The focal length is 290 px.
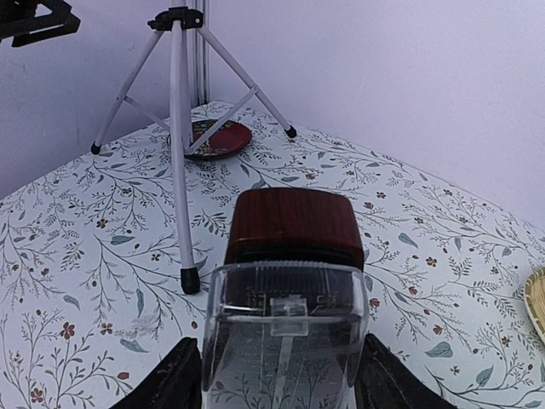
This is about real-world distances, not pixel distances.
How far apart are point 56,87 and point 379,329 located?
66.7cm

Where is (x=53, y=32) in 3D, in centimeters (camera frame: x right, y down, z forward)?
(-22.7, -17.5, 20.2)

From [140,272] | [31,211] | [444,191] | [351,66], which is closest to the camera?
[140,272]

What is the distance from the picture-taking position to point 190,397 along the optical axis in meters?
0.08

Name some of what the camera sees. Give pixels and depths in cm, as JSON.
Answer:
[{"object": "dark brown metronome", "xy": [293, 226], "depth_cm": 7.8}, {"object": "silver tripod music stand", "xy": [177, 129], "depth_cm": 27.9}]

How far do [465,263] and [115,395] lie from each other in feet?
1.40

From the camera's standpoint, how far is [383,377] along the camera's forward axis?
6.7 centimetres

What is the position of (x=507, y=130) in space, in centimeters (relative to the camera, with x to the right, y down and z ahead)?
(39.5, -12.2, 37.0)

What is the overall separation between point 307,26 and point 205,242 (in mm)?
457

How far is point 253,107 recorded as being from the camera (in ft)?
2.27

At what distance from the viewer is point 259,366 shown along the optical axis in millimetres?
67

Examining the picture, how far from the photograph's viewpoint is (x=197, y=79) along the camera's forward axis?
0.72m

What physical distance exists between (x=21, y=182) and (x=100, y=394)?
0.49 m

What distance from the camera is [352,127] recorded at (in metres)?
0.56

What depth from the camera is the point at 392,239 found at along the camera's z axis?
14.12 inches

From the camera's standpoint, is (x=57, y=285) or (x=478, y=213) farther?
(x=478, y=213)

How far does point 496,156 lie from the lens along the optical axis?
1.316 ft
